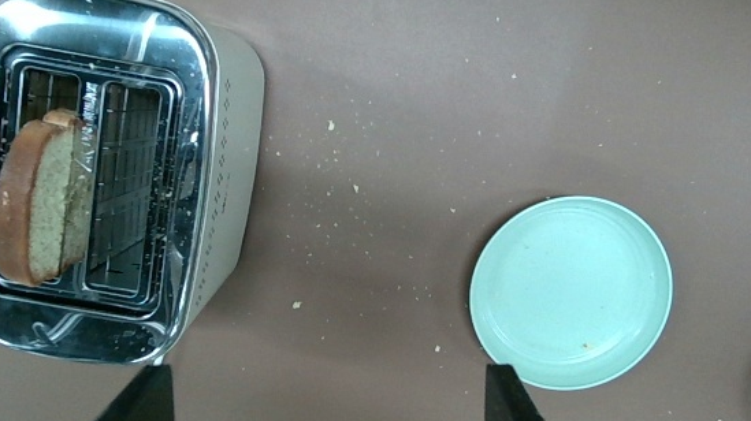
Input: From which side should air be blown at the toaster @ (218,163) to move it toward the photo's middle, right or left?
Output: left
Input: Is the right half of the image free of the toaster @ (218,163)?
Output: yes
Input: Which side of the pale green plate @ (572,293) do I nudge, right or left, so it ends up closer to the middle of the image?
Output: right
